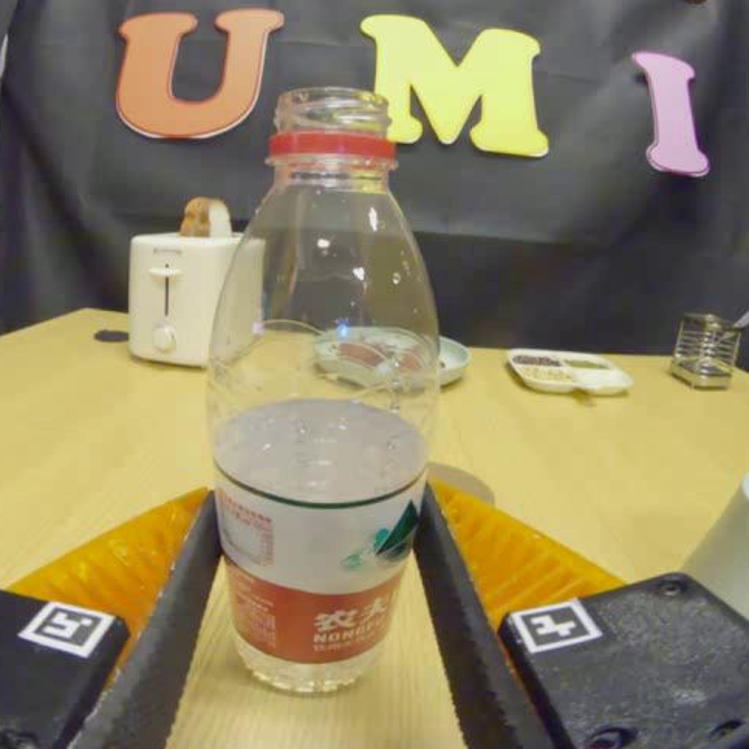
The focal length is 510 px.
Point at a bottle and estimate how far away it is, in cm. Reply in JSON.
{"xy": [324, 330], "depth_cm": 10.5}
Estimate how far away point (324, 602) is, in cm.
11.3
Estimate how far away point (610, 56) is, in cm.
79.0
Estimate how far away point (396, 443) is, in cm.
11.1
